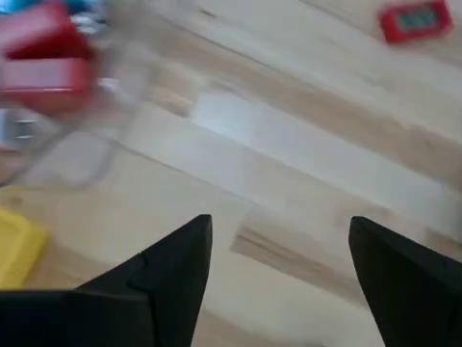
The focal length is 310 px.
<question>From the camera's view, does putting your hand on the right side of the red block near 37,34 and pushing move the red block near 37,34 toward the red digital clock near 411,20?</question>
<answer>No</answer>
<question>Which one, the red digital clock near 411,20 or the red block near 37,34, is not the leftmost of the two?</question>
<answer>The red digital clock</answer>
